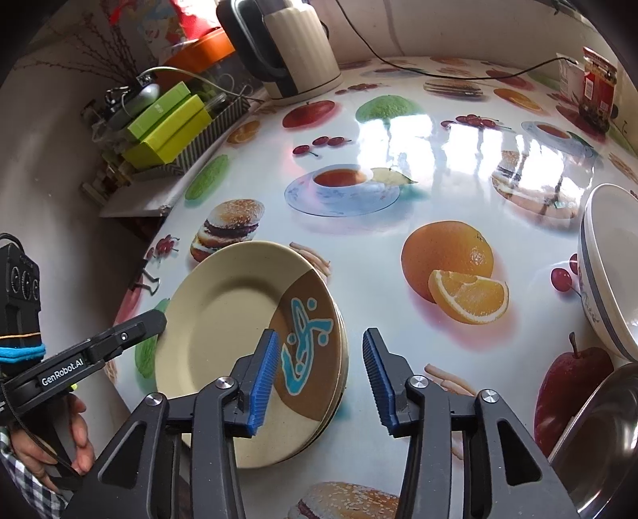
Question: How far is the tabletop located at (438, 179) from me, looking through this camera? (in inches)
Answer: About 7.0 in.

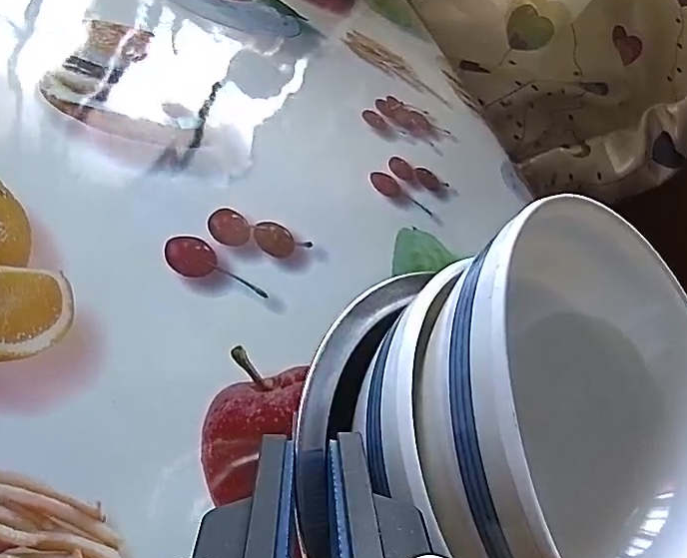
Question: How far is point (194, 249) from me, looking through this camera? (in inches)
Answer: About 8.6 in.

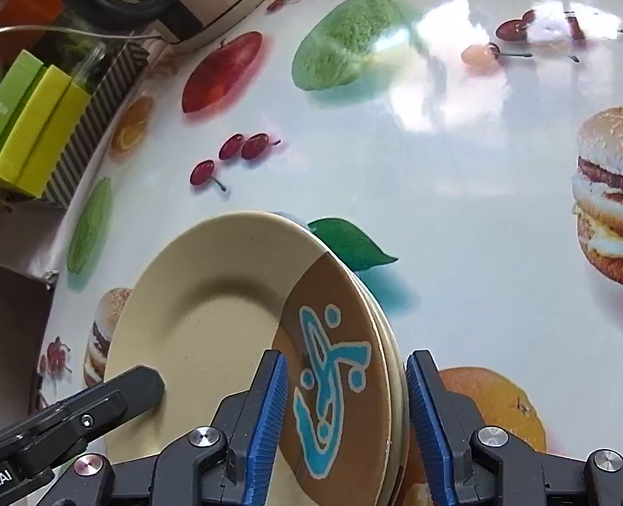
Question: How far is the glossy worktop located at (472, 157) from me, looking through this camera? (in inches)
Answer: About 5.6 in.

